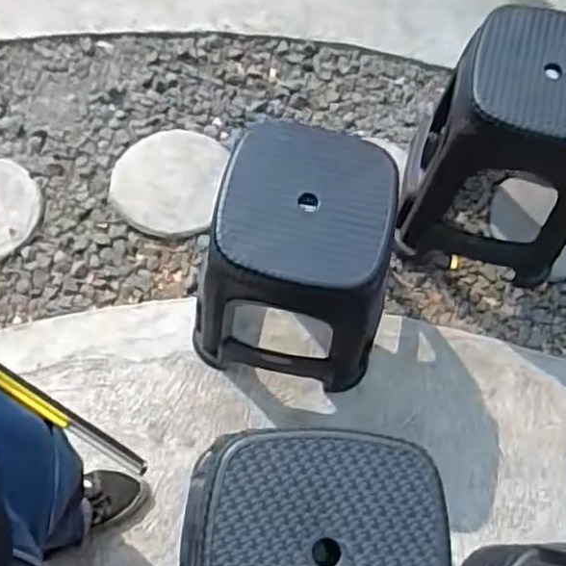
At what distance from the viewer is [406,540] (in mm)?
717

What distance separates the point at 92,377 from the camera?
4.618 feet

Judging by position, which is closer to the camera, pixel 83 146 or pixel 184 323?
pixel 184 323

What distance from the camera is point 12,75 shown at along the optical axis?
1.746 meters

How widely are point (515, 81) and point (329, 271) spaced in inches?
18.91

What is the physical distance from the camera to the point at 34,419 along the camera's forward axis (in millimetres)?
656

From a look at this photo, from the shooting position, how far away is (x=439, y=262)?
1515mm

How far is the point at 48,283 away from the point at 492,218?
1.038 metres

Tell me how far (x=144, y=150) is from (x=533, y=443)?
1115mm

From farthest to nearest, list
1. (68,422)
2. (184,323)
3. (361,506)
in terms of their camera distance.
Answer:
(184,323)
(361,506)
(68,422)

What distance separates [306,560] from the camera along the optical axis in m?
0.710

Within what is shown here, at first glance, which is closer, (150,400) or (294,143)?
(294,143)

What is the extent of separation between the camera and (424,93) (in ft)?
5.518

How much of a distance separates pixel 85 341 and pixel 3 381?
2.606ft

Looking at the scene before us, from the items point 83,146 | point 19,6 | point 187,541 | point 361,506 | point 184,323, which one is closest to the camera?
point 361,506

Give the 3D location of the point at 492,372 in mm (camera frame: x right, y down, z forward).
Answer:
(461, 196, 1430)

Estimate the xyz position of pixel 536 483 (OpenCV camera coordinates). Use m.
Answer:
(0.534, 0.423, 1.355)

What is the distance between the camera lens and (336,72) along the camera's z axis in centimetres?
172.3

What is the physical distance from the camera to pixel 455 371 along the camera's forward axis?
56.74 inches

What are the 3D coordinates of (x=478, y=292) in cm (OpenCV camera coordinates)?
(44.9, 2.1, 149.5)

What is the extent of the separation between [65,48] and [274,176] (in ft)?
3.249

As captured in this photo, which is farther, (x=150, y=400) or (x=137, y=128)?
(x=137, y=128)

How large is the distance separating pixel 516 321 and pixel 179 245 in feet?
2.595
